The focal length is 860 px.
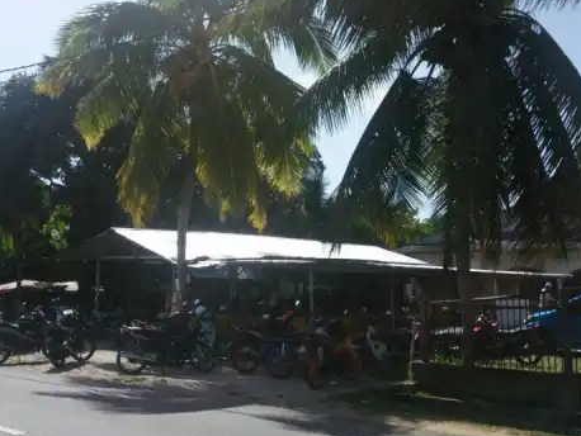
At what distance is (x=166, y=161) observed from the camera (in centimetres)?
1909

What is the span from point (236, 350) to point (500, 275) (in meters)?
13.3

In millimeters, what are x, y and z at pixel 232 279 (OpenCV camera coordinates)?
(-1583, 1687, 23618)

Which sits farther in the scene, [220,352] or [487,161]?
[220,352]

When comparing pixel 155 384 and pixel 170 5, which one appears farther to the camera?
pixel 170 5

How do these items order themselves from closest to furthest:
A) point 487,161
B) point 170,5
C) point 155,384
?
point 487,161 → point 155,384 → point 170,5

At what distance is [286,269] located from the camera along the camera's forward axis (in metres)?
22.3

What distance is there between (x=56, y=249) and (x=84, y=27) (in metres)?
18.3

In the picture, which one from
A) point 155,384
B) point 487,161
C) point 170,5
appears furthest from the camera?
point 170,5

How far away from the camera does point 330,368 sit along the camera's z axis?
52.1 ft

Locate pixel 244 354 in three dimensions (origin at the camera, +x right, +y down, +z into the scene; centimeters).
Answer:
(-94, 275, 1742)

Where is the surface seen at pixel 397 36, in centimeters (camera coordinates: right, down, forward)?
(170, -288, 1360)

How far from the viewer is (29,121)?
101ft

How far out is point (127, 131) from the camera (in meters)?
33.8

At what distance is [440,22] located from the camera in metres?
13.7

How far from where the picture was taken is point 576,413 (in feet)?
37.9

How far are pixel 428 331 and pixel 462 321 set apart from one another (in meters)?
1.04

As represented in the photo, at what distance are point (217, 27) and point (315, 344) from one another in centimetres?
728

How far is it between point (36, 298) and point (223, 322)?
1321cm

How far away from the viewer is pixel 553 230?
13517mm

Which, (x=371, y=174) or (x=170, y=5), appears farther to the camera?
(x=170, y=5)

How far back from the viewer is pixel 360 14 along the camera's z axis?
13.5 metres

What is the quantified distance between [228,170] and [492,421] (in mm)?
8541
